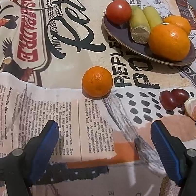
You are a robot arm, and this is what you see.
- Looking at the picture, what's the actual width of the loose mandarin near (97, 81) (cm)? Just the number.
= 3.6
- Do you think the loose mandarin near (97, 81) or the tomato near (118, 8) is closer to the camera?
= loose mandarin
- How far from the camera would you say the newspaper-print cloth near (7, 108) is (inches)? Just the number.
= 5.3
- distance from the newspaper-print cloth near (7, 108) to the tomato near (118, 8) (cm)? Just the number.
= 23.0
